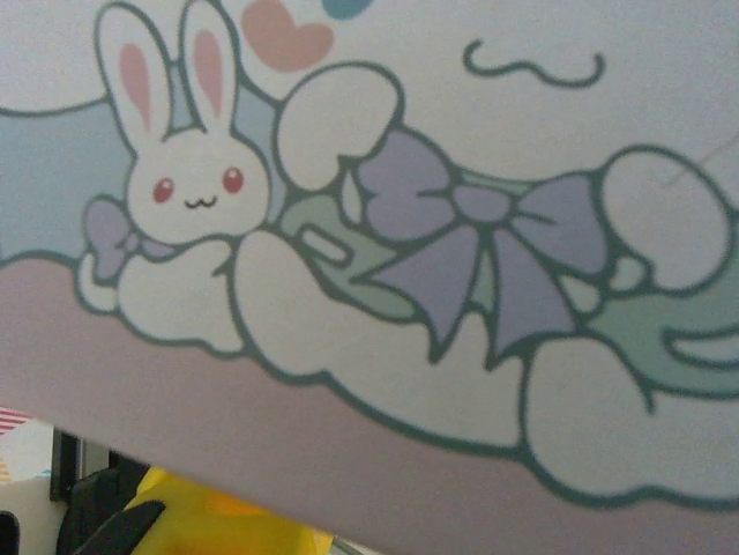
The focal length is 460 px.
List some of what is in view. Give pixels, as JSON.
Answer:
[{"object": "tin", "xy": [382, 393]}]

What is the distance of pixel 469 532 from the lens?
0.053 m
